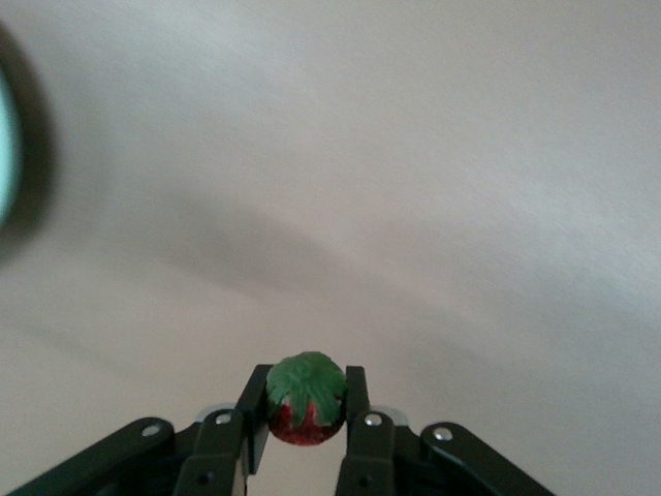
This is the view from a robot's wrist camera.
From the lens, the spot at pixel column 552, row 231 is about two hundred forty-one millimetres away.
As the crow flies, the spot at pixel column 552, row 231 to the spot at pixel column 96, row 23 is two hundred ninety-nine millimetres.
A straight line from the spot at pixel column 505, row 454 to the spot at pixel column 413, row 106 would be two hundred forty-three millimetres long.
The distance from the camera to the spot at pixel column 96, row 23 is two hundred thirty-five millimetres.
